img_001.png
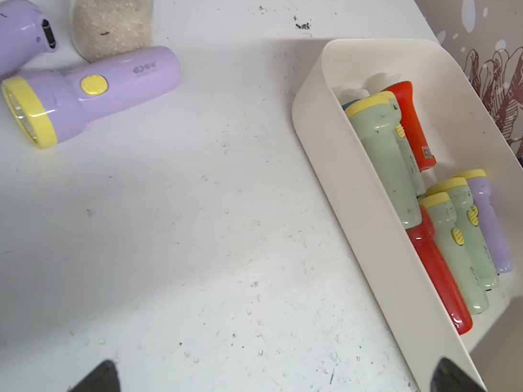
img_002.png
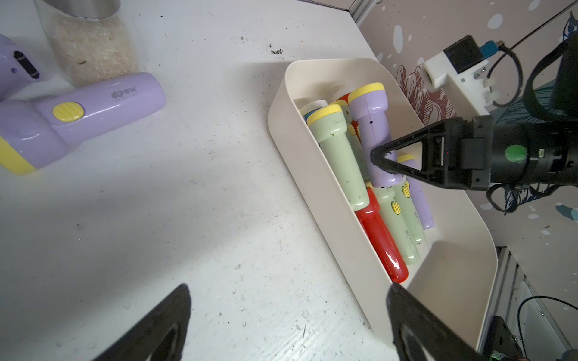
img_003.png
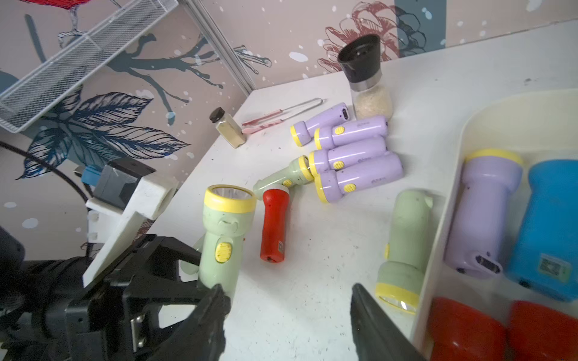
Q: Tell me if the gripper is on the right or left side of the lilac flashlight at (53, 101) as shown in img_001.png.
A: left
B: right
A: B
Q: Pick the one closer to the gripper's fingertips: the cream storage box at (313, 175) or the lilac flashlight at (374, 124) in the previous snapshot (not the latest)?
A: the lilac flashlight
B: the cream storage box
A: B
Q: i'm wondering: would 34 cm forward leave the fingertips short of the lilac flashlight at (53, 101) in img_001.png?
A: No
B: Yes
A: A
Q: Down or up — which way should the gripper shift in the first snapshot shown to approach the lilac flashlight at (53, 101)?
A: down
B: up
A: B
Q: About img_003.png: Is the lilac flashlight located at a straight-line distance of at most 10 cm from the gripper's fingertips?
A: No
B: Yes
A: A
